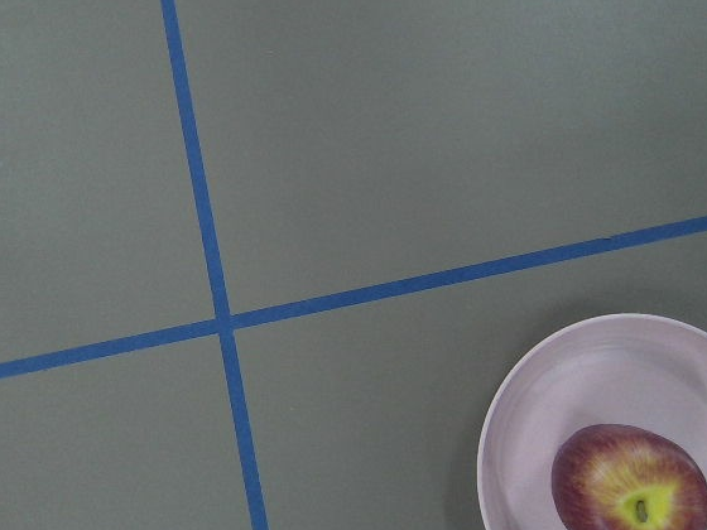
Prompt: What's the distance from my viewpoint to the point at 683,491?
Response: 32.6 centimeters.

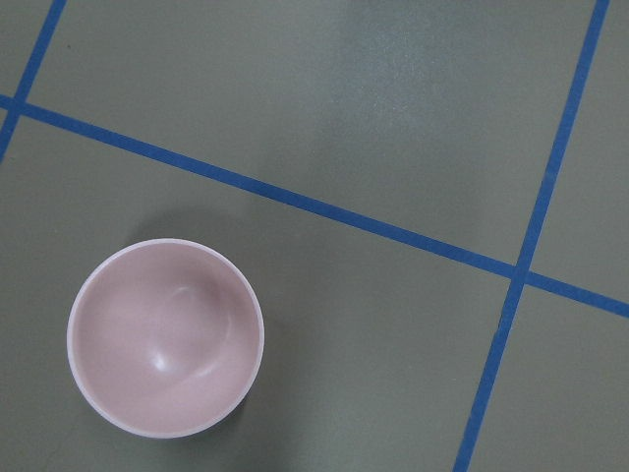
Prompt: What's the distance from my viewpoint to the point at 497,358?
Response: 33.7 centimeters.

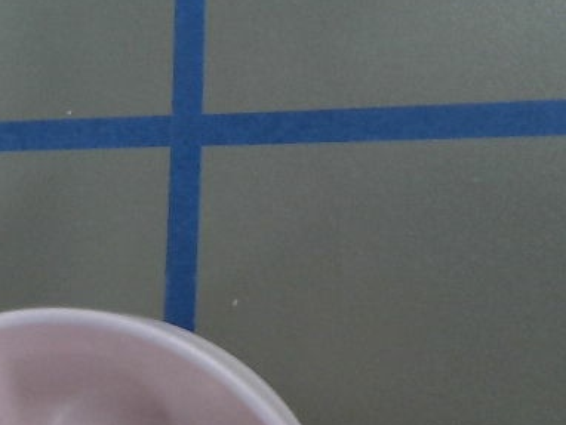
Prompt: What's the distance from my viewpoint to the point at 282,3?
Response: 20.7 centimeters.

